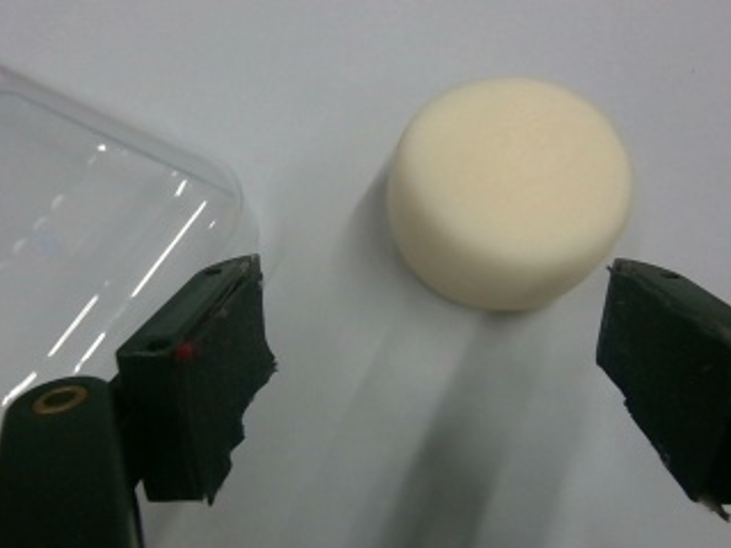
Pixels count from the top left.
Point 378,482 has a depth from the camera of 5.2 inches.
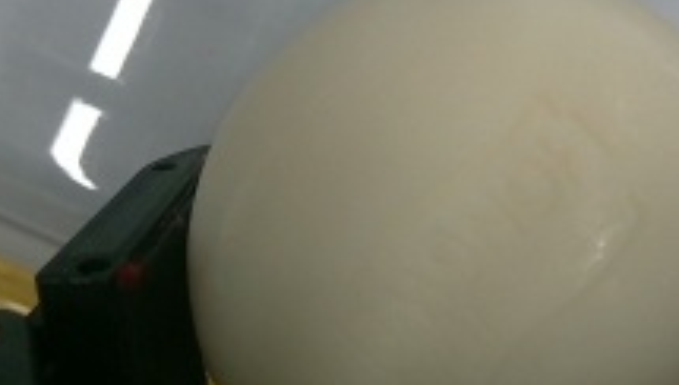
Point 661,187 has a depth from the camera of 2.5 inches.
